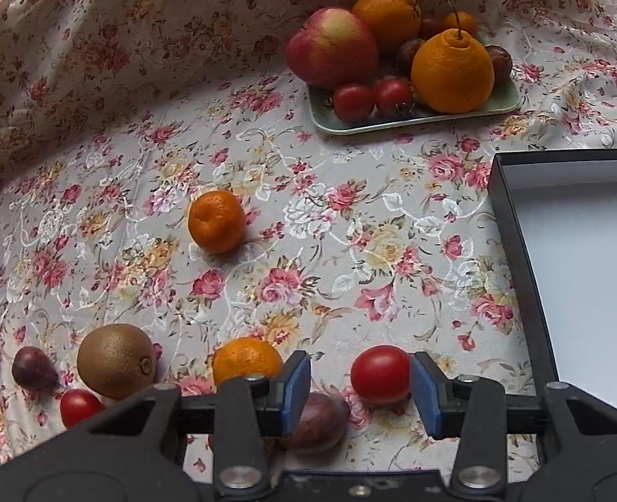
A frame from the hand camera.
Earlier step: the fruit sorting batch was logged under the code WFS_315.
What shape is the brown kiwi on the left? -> The kiwi is rounded, like a slightly oval ball.
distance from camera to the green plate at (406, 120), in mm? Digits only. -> 315
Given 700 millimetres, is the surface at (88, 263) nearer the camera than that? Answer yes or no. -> Yes.
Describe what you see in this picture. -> A robot gripper reaches over a flowered cloth with scattered fruit and tomatoes, with a plate of fruit at the back and a black-edged tray on the right.
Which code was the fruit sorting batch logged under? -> The batch was logged under the code WFS_315.
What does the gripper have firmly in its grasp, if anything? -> Nothing; its fingers are open
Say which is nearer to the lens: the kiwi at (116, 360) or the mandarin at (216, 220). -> kiwi
